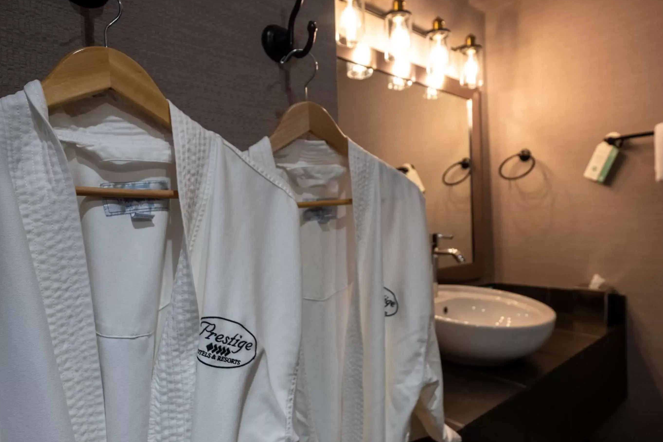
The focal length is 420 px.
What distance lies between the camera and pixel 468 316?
1.52m

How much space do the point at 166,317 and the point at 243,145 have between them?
1.24 feet

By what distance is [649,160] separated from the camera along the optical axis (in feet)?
5.37

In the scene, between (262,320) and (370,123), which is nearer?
(262,320)

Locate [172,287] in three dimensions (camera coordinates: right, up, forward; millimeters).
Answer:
(-233, -97, 624)

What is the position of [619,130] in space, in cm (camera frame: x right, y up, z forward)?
(118, 37, 170)

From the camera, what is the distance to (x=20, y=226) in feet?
1.48

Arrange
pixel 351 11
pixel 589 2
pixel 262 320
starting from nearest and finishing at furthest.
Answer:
pixel 262 320
pixel 351 11
pixel 589 2

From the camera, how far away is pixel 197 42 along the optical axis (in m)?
0.77

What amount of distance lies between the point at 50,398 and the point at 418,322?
591 mm

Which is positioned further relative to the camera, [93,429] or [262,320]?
[262,320]

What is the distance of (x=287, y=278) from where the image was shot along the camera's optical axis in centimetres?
63

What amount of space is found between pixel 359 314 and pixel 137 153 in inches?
17.3

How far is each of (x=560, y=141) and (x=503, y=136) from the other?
269 millimetres

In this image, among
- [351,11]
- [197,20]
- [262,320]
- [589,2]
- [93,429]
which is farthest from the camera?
[589,2]

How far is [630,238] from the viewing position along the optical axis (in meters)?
1.69

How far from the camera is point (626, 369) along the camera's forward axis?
5.66 feet

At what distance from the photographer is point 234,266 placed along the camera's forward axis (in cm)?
60

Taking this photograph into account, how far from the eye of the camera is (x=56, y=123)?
21.6 inches

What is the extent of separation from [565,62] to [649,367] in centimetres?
132

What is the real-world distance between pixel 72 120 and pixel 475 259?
5.83ft

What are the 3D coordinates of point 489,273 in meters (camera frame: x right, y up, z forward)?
(0.78, -0.26, 2.08)

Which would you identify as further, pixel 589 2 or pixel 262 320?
pixel 589 2
